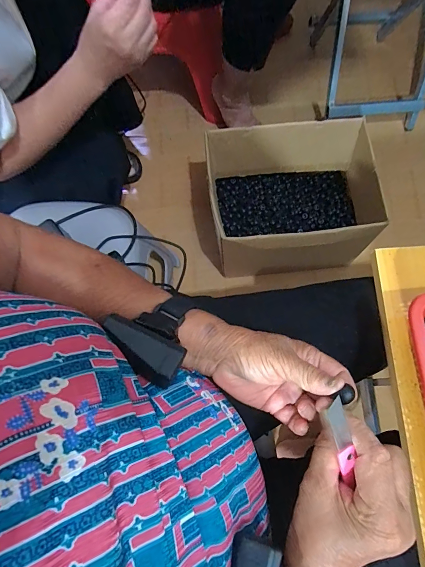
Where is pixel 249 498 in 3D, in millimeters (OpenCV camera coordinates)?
(30, 175, 240)

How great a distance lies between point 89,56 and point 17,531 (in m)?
0.56

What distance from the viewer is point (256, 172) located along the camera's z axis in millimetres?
860

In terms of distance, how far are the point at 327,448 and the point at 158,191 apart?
35.18 inches

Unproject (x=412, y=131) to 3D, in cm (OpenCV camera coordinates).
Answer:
(64.5, -47.6, 102.2)

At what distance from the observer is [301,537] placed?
21.3 cm

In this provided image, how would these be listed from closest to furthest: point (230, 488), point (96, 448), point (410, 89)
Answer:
point (96, 448) → point (230, 488) → point (410, 89)

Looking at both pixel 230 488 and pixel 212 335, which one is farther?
pixel 212 335

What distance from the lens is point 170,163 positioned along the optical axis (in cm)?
102.8

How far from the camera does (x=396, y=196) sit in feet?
3.05

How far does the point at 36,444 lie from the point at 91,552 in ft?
0.17

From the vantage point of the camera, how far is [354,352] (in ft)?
1.13

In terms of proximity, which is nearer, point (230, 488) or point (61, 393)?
point (61, 393)

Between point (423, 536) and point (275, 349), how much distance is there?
0.24 m

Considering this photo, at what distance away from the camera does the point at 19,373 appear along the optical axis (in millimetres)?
160

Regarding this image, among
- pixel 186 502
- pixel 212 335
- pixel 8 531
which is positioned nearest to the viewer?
pixel 8 531

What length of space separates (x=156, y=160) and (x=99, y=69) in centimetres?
52.6

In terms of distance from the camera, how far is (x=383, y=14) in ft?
3.46

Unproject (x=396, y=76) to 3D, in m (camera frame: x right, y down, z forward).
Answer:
(0.627, -0.685, 1.105)

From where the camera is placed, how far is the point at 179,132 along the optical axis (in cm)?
108.1

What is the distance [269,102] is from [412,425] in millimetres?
1106

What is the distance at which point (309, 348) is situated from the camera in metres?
0.30

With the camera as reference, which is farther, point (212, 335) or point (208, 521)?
point (212, 335)
